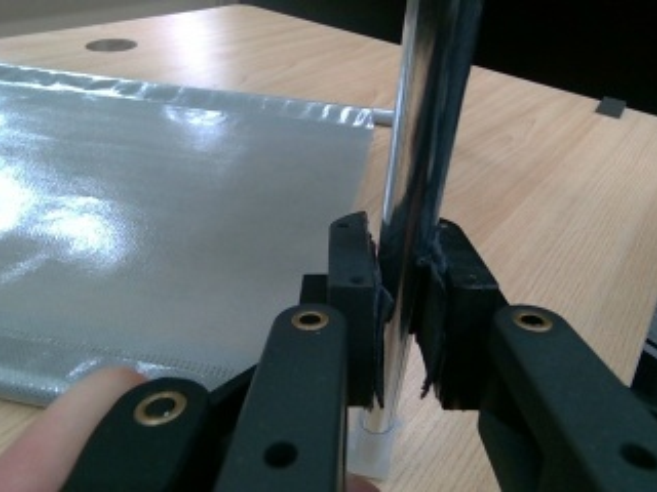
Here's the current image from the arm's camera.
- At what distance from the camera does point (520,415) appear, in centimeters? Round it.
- The depth is 7cm.
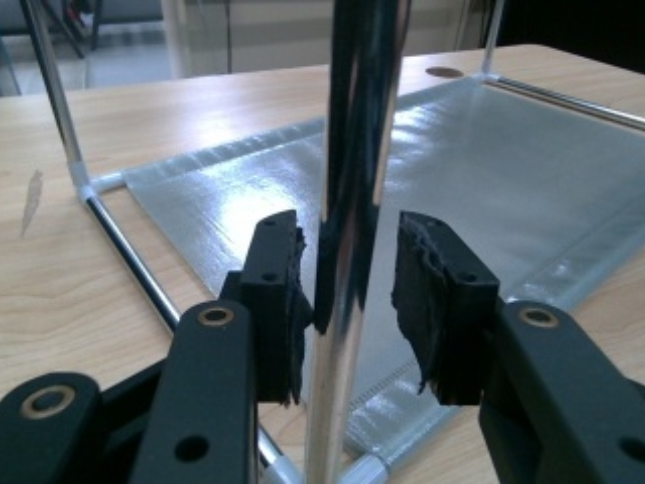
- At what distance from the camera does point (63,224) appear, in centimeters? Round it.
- The depth is 27cm.
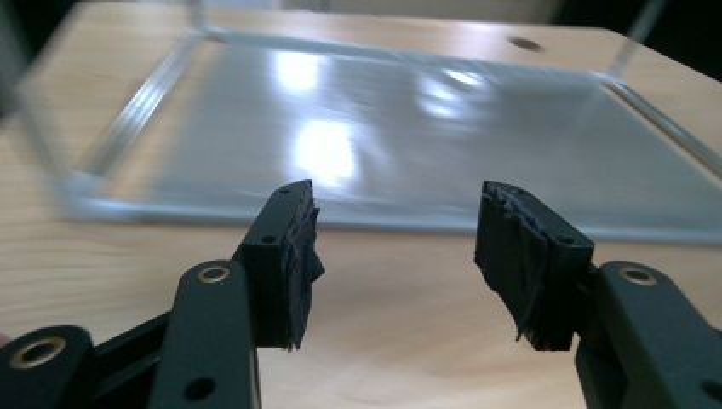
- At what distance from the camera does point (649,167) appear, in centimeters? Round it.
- The depth is 31cm.
